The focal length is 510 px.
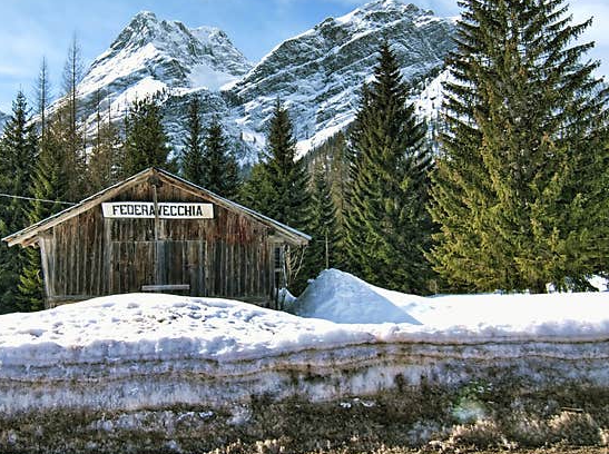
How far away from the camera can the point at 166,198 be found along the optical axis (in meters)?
16.1

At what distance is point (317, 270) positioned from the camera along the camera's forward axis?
35.3m

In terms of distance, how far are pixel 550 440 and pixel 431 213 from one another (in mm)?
17087

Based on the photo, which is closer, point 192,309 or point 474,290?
point 192,309

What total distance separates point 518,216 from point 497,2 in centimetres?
886

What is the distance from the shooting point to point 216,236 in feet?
53.9

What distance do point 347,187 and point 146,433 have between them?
126ft

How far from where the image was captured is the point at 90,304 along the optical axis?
8.77 metres

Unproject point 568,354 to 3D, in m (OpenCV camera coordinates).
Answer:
(3.67, 1.80, 7.81)

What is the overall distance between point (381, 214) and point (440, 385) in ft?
75.5

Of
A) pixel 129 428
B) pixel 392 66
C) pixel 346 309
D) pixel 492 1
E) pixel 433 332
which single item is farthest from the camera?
pixel 392 66

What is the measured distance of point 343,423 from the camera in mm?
6806

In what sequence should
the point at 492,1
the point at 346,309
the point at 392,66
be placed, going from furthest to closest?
the point at 392,66, the point at 492,1, the point at 346,309

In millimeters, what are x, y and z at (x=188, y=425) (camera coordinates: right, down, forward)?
(-1506, 2568, 6454)

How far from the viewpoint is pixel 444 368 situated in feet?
24.9

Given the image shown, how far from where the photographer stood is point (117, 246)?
51.0 feet

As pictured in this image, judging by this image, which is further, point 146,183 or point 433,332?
point 146,183

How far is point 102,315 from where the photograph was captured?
8.06 meters

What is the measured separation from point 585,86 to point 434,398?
17.9 m

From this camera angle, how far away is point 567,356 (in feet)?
25.6

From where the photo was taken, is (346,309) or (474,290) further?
(474,290)

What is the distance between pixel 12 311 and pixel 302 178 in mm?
20225

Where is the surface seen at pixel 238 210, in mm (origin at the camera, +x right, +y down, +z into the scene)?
(-2203, -529, 16667)
